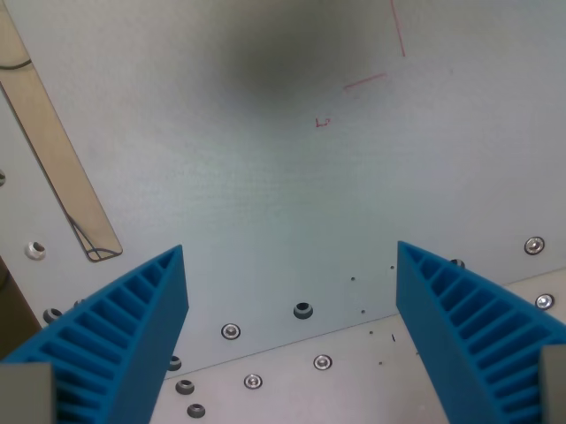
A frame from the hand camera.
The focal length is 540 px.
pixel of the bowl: not in the image
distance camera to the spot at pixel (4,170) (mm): 436
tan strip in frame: yes
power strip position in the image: power strip not visible
